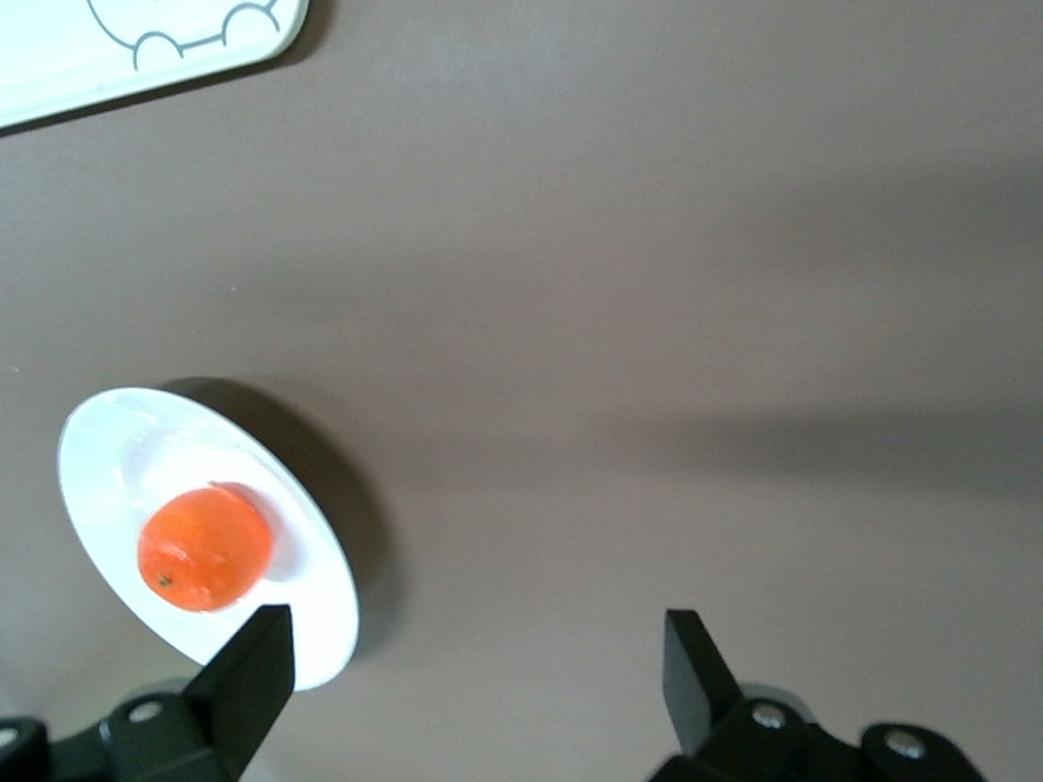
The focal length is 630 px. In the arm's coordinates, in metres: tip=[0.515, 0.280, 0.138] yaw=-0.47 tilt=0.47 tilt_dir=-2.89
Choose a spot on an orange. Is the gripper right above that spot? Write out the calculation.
Orange: at (204, 546)
Spot straight below the gripper: (609, 403)
Error right in the picture ≈ -0.221 m
Error up in the picture ≈ -0.103 m
Picture right, in the arm's axes = (cos(yaw), sin(yaw)) = (cos(-0.47), sin(-0.47)) = (0.892, -0.453)
Picture up, in the arm's axes = (-sin(yaw), cos(yaw)) = (0.453, 0.892)
Move = error right * picture right + error up * picture up = -0.221 * (0.892, -0.453) + (-0.103) * (0.453, 0.892) = (-0.244, 0.008) m
New position = tip + move = (0.515, 0.280) + (-0.244, 0.008) = (0.271, 0.288) m
Distance to move = sqrt((-0.244)^2 + 0.008^2) = 0.244 m
Lined up (within 0.02 m)? 0.244 >= 0.02, so no
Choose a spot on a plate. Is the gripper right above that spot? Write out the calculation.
Plate: at (136, 447)
Spot straight below the gripper: (609, 403)
Error right in the picture ≈ -0.305 m
Error up in the picture ≈ -0.072 m
Picture right, in the arm's axes = (cos(yaw), sin(yaw)) = (cos(-0.47), sin(-0.47)) = (0.892, -0.453)
Picture up, in the arm's axes = (-sin(yaw), cos(yaw)) = (0.453, 0.892)
Move = error right * picture right + error up * picture up = -0.305 * (0.892, -0.453) + (-0.072) * (0.453, 0.892) = (-0.305, 0.074) m
New position = tip + move = (0.515, 0.280) + (-0.305, 0.074) = (0.210, 0.354) m
Distance to move = sqrt((-0.305)^2 + 0.074^2) = 0.314 m
Lined up (within 0.02 m)? 0.314 >= 0.02, so no
